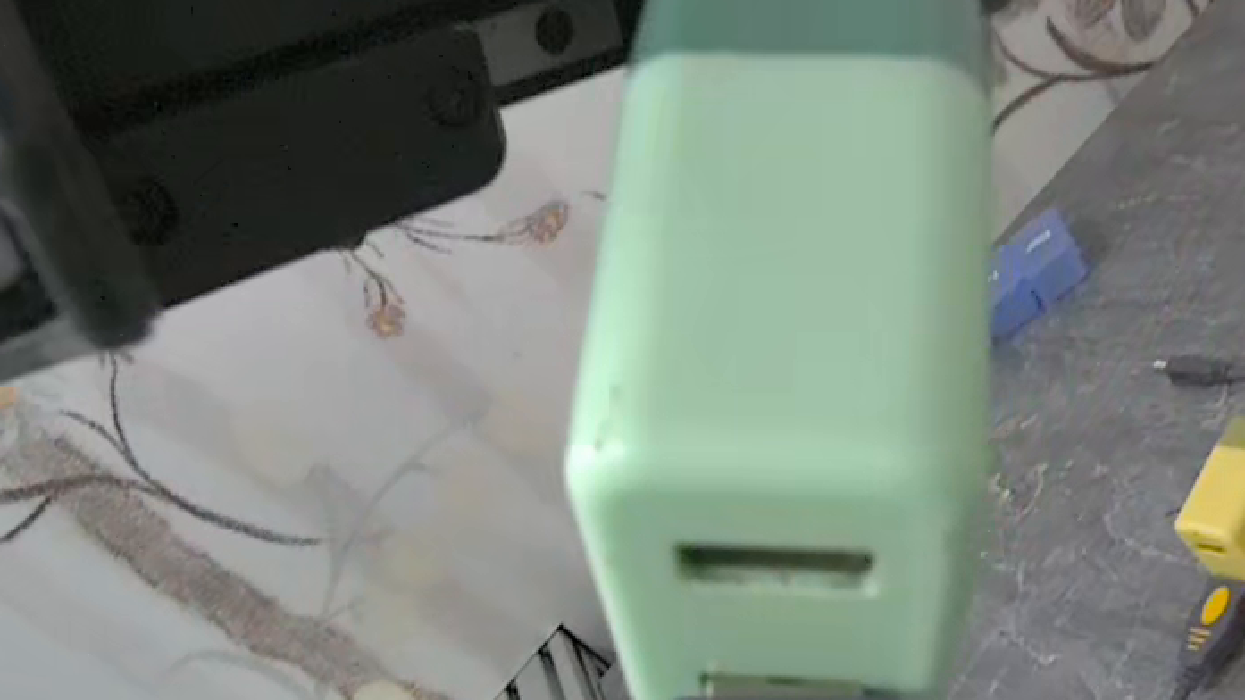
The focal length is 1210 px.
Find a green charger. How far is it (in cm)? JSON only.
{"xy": [779, 406], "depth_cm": 6.7}
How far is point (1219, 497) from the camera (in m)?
0.411
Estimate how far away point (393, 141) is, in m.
0.149
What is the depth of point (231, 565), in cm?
68.8
